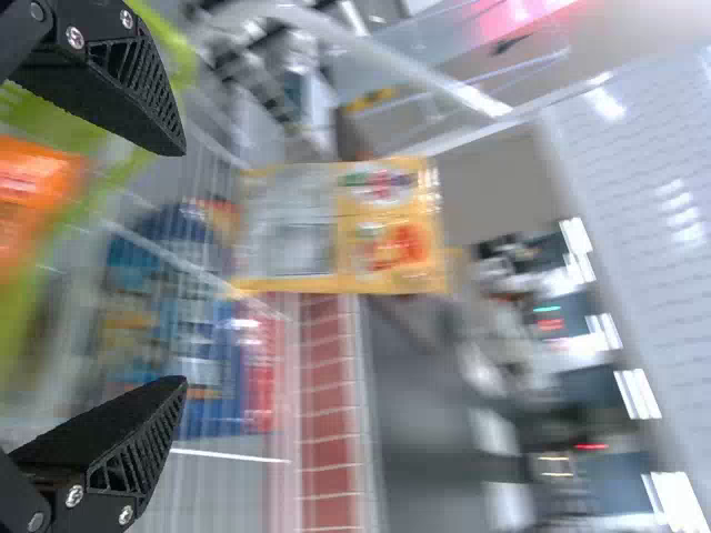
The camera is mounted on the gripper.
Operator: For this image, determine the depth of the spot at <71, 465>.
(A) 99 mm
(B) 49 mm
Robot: (A)
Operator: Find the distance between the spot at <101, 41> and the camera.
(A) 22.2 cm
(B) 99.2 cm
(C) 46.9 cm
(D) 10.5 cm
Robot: (D)
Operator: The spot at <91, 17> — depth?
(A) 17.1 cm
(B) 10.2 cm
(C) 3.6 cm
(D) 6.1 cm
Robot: (B)
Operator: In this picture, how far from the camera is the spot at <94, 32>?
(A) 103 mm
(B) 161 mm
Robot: (A)
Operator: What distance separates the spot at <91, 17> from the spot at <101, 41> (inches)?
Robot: 0.2 in
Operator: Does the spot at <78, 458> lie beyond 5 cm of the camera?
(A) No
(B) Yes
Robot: (B)
